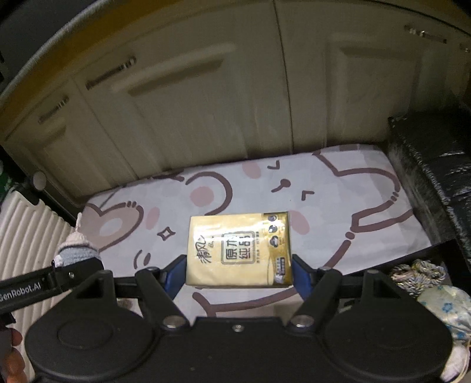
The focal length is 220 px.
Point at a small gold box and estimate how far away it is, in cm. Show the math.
Position in the image: (236, 250)
Edge pixels: (187, 253), (289, 248)
Span in pixels = sqrt((289 - 187)^2 + (253 - 248)^2) = 102 px
Real span ≈ 6.5 cm
Distance from the camera = focal length * real span / span in pixels = 220 * 6.5 / 102 = 14.0 cm
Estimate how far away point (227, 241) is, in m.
0.138
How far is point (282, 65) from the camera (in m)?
0.283
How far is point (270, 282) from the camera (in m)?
0.123
